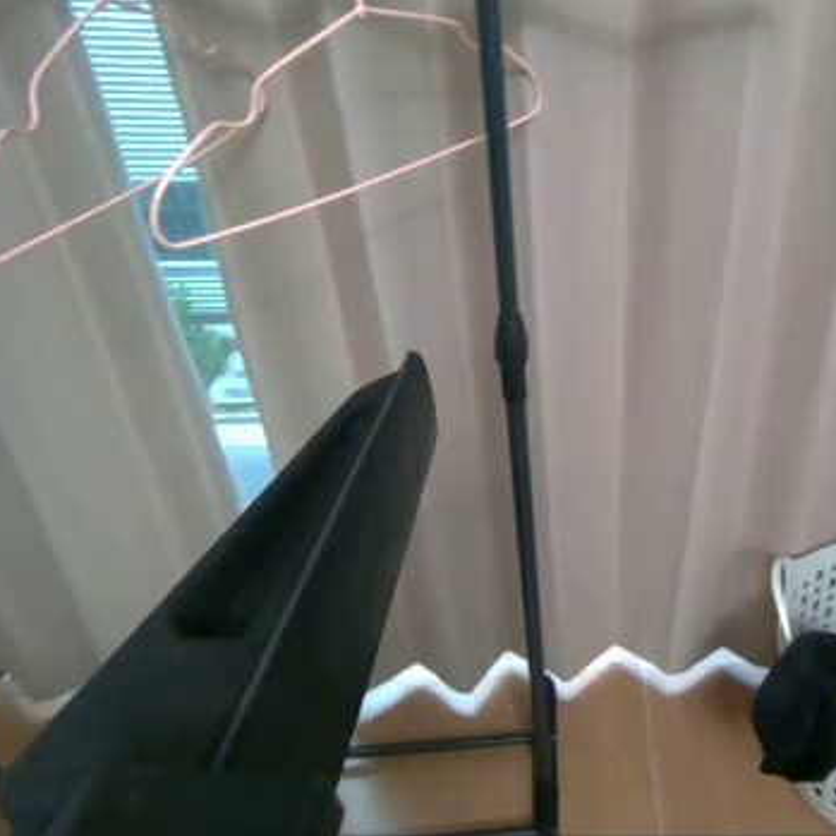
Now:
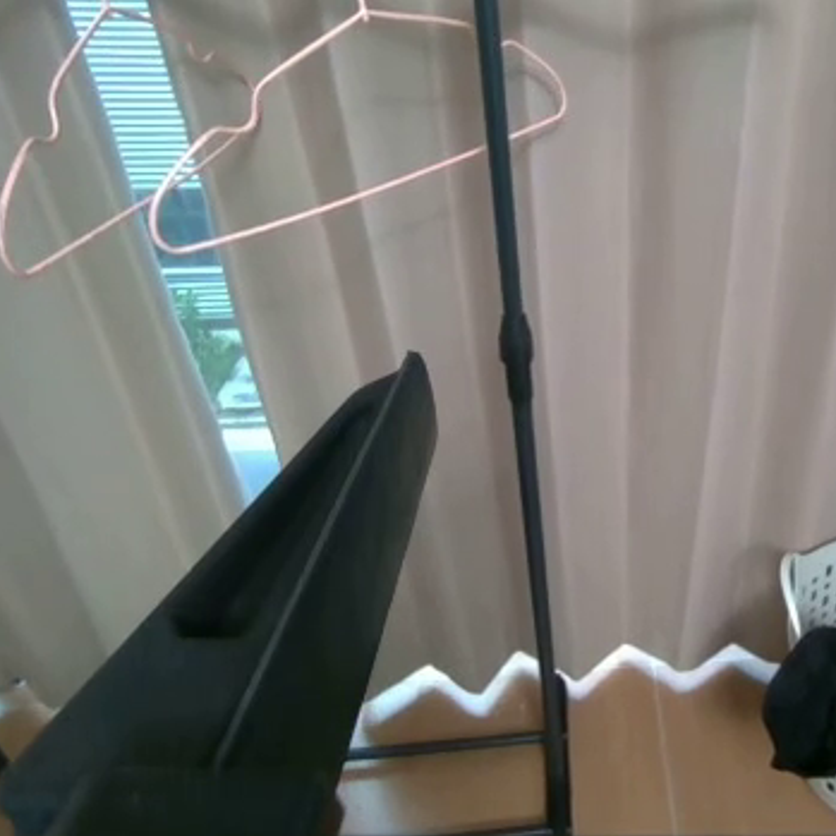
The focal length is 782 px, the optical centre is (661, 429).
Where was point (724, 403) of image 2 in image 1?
[718, 406]
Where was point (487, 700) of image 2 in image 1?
[475, 700]
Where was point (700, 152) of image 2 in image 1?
[698, 155]
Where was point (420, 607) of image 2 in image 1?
[410, 606]
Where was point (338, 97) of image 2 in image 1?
[337, 90]
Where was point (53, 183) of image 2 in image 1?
[51, 179]
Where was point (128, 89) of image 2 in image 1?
[126, 82]
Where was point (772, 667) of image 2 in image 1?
[761, 671]
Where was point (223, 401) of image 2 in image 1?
[215, 396]
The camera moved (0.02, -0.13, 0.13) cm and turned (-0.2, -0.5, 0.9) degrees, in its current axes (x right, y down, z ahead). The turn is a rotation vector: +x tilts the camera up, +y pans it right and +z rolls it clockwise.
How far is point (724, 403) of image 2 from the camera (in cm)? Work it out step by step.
In image 1: (718, 406)
Lens distortion: small
Corrected for the turn = (718, 406) rotated by (0.2, 0.5, -0.9) degrees = (724, 402)
Shift in y = 402 - 403 = -1 px, too small to triangulate
Depth by eye ≈ 108.8 cm
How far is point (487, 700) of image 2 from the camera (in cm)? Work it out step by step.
In image 1: (475, 700)
Lens distortion: small
Corrected for the turn = (475, 700) rotated by (0.2, 0.5, -0.9) degrees = (487, 699)
Shift in y = 699 - 700 = -1 px, too small to triangulate
Depth by eye ≈ 138.9 cm
